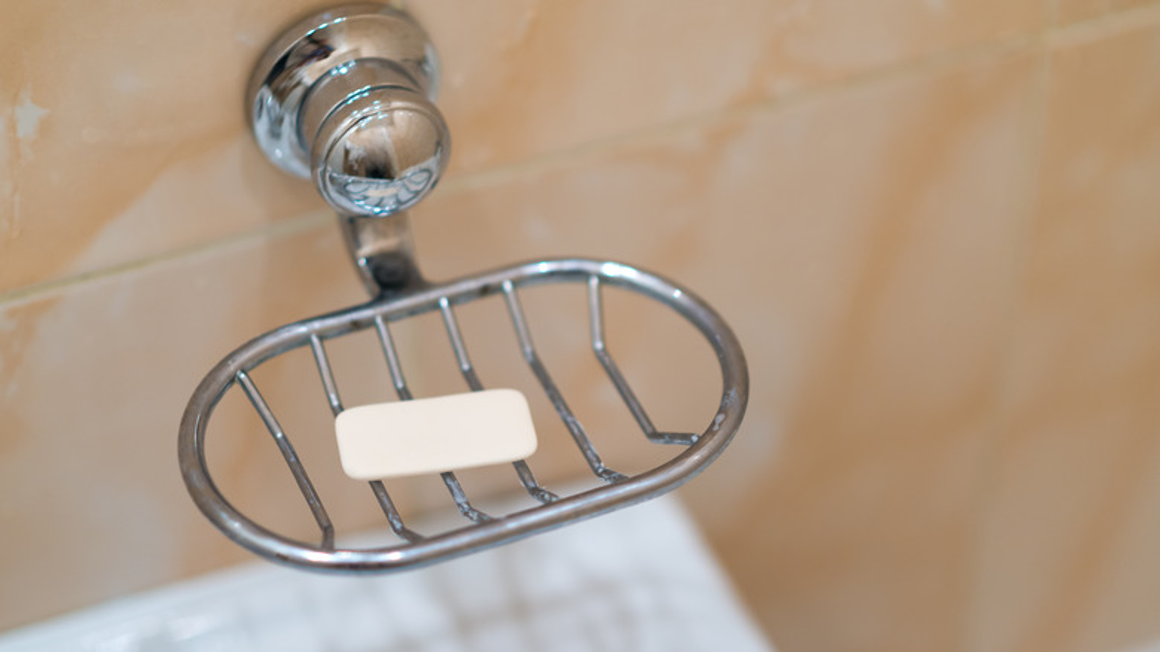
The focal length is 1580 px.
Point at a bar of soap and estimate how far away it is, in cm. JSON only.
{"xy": [435, 433], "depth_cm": 36.8}
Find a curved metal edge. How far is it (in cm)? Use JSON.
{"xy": [495, 527], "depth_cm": 34.7}
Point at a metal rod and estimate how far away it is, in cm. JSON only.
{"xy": [408, 396], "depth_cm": 40.2}
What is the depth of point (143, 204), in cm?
40.0
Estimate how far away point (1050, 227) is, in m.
0.519
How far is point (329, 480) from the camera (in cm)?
47.0
